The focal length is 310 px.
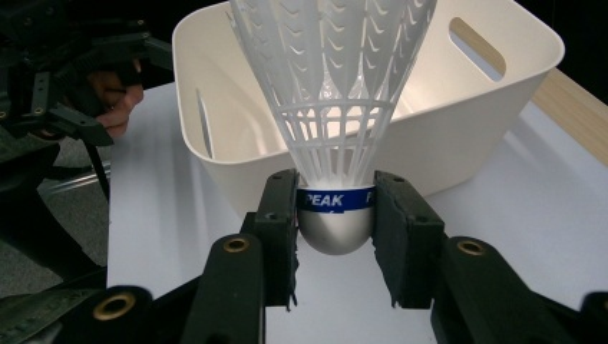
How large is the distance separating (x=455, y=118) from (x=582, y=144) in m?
0.276

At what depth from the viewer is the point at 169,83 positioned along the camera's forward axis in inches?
17.85

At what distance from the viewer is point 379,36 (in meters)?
0.071

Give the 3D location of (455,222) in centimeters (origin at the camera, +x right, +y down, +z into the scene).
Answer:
(14.8, 5.0, 30.3)

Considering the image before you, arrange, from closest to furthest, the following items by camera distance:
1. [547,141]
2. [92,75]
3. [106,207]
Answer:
[92,75]
[547,141]
[106,207]

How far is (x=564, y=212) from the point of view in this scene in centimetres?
29.9

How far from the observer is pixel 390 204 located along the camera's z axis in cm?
8.2

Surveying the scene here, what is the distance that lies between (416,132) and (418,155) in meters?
0.033

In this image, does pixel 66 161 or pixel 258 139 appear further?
pixel 66 161

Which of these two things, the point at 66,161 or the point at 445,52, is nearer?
the point at 445,52

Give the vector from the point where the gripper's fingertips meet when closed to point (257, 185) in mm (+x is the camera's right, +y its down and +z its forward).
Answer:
(-39, 3, 91)

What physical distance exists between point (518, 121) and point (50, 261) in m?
0.691

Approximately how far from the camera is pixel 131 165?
0.377 metres

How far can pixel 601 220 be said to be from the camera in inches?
11.52

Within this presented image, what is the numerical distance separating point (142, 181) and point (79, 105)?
0.104 metres

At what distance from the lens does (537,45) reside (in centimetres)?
23.2

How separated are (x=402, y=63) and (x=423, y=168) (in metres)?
0.194

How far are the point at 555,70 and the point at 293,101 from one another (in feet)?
1.753

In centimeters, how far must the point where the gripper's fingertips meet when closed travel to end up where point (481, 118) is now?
16.2

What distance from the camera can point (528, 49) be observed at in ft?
0.786

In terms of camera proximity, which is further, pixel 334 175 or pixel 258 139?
pixel 258 139

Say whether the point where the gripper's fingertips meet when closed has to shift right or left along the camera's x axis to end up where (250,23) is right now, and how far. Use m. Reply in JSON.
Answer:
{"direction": "left", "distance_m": 0.021}

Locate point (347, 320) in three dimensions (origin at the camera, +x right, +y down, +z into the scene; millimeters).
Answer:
(37, 126, 262)

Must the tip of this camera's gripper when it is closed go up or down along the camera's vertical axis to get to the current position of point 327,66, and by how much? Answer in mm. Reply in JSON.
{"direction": "up", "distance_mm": 31}

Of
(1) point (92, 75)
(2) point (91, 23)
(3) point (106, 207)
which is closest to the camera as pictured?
(2) point (91, 23)

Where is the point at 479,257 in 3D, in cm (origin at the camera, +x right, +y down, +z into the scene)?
(3.7, 1.8, 6.4)

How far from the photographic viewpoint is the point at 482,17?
0.901ft
